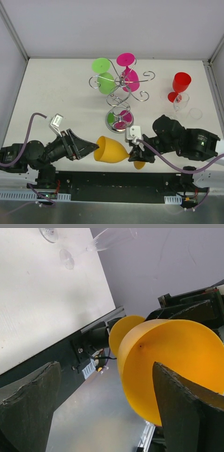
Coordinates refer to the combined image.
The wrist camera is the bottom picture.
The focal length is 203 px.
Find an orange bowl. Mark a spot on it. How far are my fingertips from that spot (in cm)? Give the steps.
Where the fingertips would meet: at (105, 367), depth ~ 14.9 cm
Orange bowl: at (182, 354), depth ~ 18.4 cm
Forward = object depth - fingertip depth = 18.4 - 14.9 = 3.5 cm
Right of the fingertips ~ 7.0 cm
Down from the fingertips ~ -0.7 cm
Total distance = sqrt(forward**2 + right**2 + down**2) = sqrt(3.5**2 + 7.0**2 + (-0.7)**2) = 7.9 cm
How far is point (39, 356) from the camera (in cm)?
44.1
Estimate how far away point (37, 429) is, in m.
0.104
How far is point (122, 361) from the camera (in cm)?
15.7
